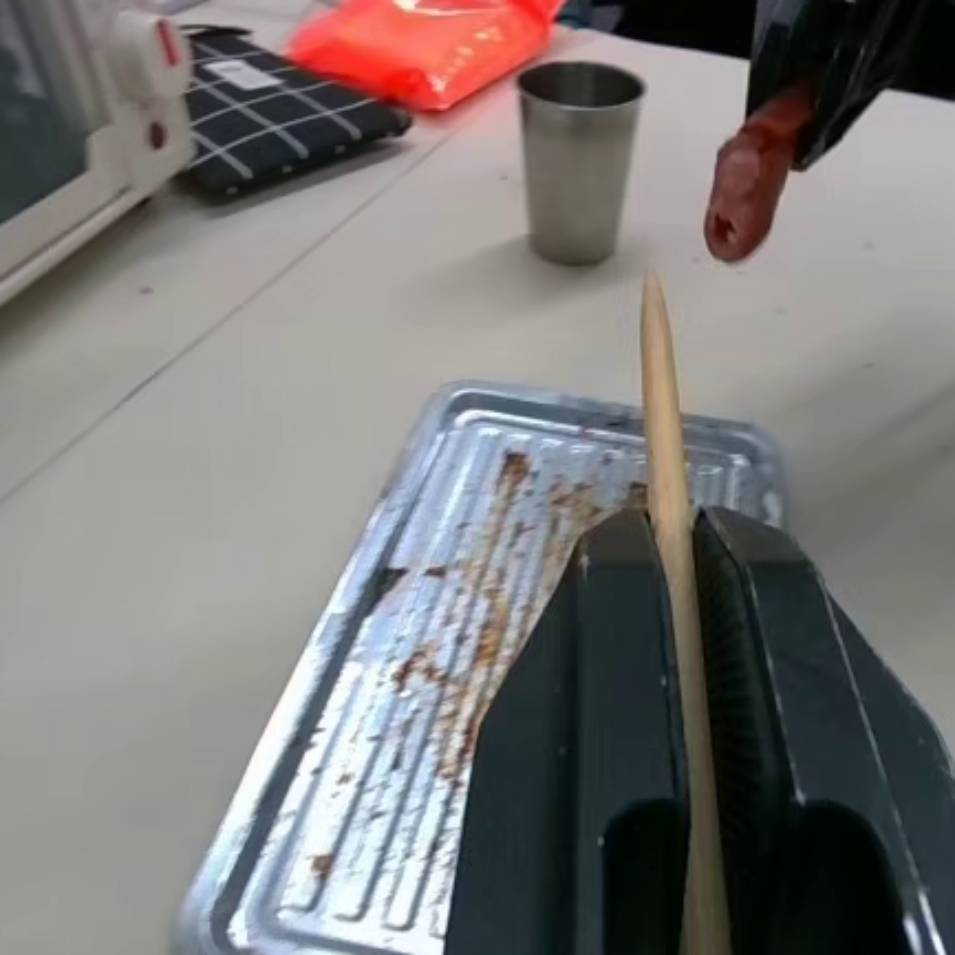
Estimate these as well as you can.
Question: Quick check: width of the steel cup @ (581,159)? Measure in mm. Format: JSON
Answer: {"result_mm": 52}

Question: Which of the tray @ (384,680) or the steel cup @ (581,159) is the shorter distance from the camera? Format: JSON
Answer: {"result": "tray"}

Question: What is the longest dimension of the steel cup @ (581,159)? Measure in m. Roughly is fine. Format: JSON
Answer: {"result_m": 0.10}

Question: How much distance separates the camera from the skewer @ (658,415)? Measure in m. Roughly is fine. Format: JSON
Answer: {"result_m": 0.12}

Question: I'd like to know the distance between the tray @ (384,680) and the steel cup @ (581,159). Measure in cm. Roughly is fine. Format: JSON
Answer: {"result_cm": 27}

